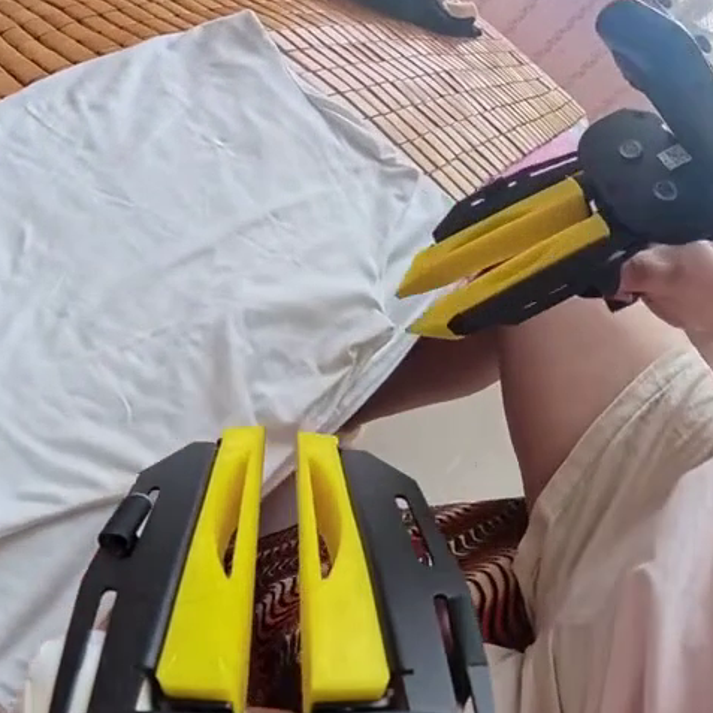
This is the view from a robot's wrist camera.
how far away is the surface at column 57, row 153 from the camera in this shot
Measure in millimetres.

about 240 millimetres

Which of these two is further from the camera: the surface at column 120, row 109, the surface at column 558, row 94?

the surface at column 558, row 94

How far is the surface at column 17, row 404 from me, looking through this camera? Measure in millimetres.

about 176 millimetres

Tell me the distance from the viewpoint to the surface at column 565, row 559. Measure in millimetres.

about 273 millimetres

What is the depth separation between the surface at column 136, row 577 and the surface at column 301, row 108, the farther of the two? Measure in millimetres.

about 297 millimetres

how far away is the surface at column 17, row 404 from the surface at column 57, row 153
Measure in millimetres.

about 191 millimetres

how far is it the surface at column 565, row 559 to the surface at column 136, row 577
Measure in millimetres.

about 310 millimetres

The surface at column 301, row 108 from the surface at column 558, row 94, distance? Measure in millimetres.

about 740 millimetres

